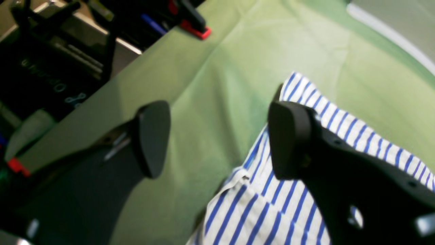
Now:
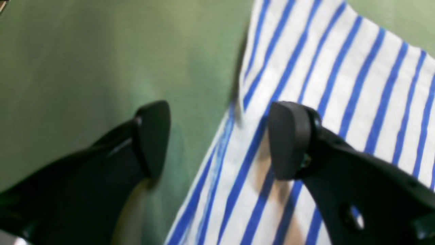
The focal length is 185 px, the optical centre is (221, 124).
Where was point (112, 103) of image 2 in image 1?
[221, 104]
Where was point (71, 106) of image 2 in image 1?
[201, 101]
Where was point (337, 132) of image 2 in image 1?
hidden
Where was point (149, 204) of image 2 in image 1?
[237, 147]
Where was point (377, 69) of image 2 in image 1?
[330, 113]
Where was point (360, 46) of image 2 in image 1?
[323, 103]
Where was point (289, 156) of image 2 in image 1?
on the gripper
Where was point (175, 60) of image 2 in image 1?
[248, 92]
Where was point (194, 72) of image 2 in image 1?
[256, 98]
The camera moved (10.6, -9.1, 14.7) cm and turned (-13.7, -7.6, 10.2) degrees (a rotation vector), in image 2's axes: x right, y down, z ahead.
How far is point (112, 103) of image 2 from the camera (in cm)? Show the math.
Same point in image 1: (221, 104)
Lens distortion: small
With the camera's turn undone = (221, 104) rotated by (13.7, 7.6, -10.2) degrees = (238, 55)
Parallax in x = 238 − 112 = 126 px
Pixels from centre = 238 − 221 = 17 px
Depth = (focal length × move right − pixels from centre × move ahead) ÷ parallax = (185 × 10.6 − 17 × 14.7) ÷ 126 = (1961 − 249.9) ÷ 126 = 1711.1 ÷ 126 = 13.6 cm
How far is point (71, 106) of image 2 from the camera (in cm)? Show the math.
Same point in image 1: (201, 101)
Lens distortion: small
With the camera's turn undone = (201, 101) rotated by (13.7, 7.6, -10.2) degrees = (217, 56)
Parallax in x = 217 − 71 = 146 px
Pixels from centre = 217 − 221 = -4 px
Depth = (focal length × move right − pixels from centre × move ahead) ÷ parallax = (185 × 10.6 − (-4) × 14.7) ÷ 146 = (1961 − (-58.8)) ÷ 146 = 2019.8 ÷ 146 = 13.8 cm
